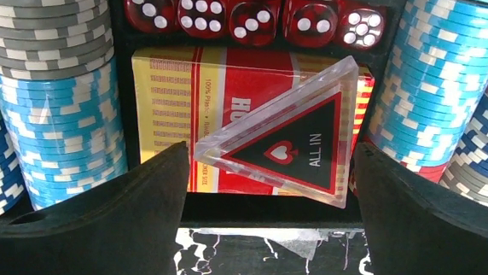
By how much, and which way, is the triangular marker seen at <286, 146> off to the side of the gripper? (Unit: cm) right 1.2 cm
